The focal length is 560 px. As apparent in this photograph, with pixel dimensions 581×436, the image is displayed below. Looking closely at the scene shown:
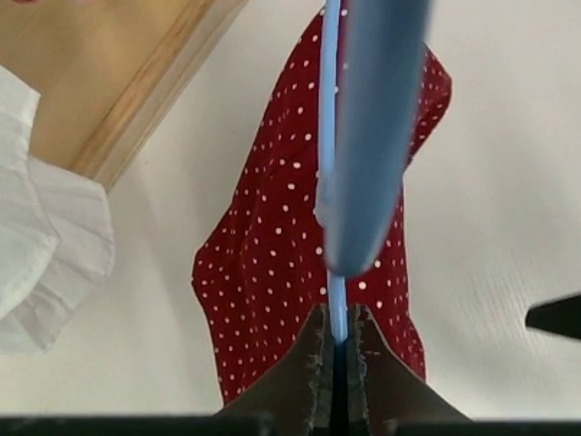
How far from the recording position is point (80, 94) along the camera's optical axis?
0.512 meters

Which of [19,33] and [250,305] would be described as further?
[19,33]

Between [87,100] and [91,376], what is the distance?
0.231 m

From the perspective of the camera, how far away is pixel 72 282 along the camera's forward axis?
0.994 ft

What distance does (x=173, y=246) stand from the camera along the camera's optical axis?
0.489 m

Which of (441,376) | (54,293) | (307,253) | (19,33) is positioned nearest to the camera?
(307,253)

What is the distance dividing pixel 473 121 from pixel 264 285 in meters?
0.316

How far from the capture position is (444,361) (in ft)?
1.472

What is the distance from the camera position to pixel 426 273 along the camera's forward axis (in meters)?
0.465

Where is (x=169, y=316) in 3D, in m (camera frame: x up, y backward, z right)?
(-0.082, -0.477, -0.099)

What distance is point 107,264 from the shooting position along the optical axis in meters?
0.328

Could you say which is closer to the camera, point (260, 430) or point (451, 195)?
point (260, 430)

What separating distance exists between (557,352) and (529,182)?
0.477 ft

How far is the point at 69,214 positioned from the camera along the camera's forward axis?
1.024 ft

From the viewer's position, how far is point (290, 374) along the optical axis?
0.309 feet

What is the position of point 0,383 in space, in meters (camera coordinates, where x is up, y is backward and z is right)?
(-0.135, -0.479, -0.234)

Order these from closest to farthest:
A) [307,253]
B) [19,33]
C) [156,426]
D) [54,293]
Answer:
[156,426] < [307,253] < [54,293] < [19,33]

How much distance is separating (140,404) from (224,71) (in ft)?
0.957

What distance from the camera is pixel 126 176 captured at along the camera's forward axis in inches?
19.92

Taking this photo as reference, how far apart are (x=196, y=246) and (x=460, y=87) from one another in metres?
0.268

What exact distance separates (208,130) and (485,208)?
0.814 feet

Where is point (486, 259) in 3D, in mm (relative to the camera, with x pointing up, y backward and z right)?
(-35, -464, 164)

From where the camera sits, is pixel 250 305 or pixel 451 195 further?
pixel 451 195
